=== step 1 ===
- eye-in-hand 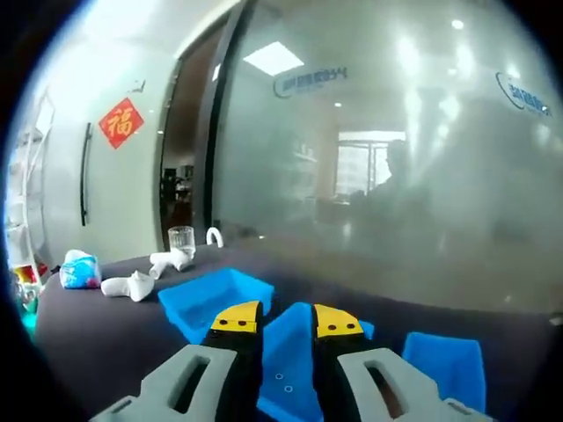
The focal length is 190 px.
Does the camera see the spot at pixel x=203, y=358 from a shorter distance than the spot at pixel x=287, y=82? yes
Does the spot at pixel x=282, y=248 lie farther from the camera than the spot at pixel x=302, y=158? yes
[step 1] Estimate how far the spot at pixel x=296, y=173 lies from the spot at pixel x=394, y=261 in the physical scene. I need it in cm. 31.9
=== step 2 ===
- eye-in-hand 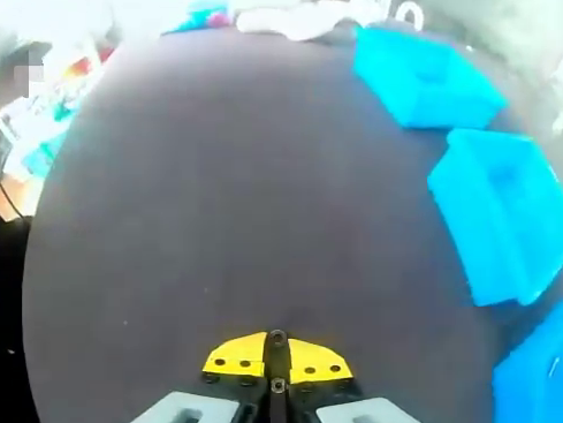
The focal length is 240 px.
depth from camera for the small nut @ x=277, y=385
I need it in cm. 10.0
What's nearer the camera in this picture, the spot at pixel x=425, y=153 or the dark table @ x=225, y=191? dark table @ x=225, y=191
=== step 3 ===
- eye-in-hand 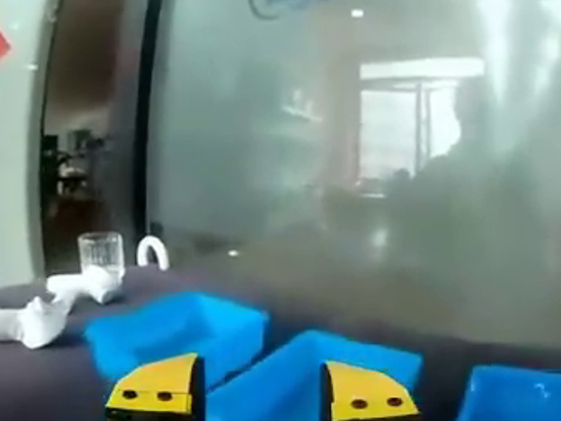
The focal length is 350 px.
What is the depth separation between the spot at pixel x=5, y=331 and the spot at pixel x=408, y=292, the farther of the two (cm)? 16.8
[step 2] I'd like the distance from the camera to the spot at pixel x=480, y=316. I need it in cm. 11.8
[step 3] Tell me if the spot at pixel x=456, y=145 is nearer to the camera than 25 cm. no
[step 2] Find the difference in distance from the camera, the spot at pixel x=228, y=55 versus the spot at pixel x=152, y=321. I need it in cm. 13.3
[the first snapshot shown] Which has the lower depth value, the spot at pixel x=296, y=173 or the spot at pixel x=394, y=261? spot at pixel x=394, y=261
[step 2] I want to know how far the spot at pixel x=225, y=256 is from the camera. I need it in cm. 13.7
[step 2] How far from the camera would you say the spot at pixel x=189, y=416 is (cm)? 4.6
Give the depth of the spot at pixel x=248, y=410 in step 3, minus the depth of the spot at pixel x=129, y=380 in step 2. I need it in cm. 15.1
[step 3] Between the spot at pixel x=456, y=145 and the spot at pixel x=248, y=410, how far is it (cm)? 38.7
